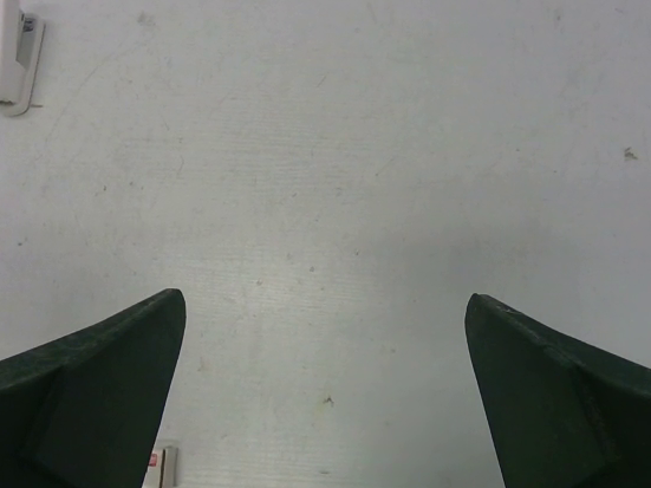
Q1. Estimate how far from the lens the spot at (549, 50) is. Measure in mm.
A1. 404 millimeters.

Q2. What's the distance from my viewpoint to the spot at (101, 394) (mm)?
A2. 96 millimeters.

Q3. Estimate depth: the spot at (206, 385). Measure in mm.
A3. 357 millimeters.

